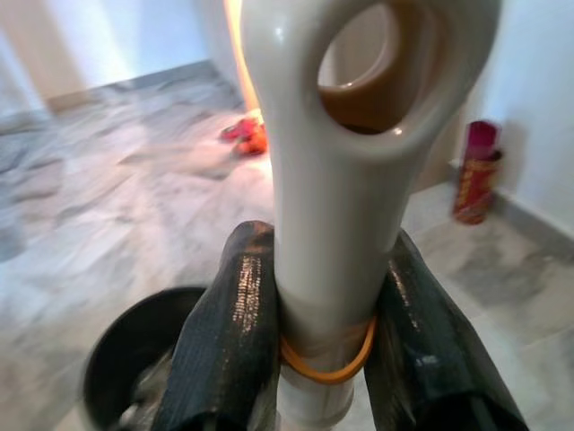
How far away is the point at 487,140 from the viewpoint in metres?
0.93

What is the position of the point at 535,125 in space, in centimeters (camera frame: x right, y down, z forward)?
(61.0, -22.2, 90.0)

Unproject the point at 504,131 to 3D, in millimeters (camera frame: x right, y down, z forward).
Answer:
(582, -226, 986)

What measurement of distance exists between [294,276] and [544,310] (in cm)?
103.3

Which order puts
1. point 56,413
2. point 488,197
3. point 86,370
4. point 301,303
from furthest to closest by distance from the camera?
point 488,197 → point 56,413 → point 86,370 → point 301,303

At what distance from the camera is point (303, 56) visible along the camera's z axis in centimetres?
5.3

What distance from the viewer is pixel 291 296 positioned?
63 mm

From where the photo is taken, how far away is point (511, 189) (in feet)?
3.36

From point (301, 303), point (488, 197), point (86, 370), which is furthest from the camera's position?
point (488, 197)

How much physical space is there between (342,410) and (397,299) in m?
0.05

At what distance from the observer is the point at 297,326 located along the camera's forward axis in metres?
0.07

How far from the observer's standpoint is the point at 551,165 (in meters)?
0.90

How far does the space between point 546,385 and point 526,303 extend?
0.18 meters

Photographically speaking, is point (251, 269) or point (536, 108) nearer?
point (251, 269)

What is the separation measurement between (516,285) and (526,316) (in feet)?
0.27

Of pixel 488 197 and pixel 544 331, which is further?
pixel 488 197

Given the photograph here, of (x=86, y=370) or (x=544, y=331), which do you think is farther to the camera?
(x=544, y=331)

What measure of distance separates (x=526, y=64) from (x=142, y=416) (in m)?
1.12

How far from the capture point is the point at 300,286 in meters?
0.06

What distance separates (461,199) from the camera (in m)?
1.06

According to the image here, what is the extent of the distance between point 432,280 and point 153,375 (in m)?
0.79

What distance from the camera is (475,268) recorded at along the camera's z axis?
3.157ft

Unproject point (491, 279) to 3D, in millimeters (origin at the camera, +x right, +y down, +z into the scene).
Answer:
(517, 167, 935)
